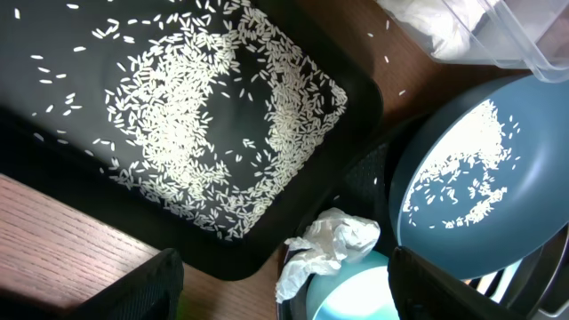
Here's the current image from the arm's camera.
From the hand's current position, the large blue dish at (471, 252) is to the right.
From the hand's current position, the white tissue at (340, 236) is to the right.
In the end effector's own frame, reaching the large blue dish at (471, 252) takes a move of 193 mm to the right, 144 mm down and 157 mm forward.
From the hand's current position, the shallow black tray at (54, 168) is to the left.
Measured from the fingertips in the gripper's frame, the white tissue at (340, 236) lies 45 mm to the right, 89 mm down and 117 mm forward.
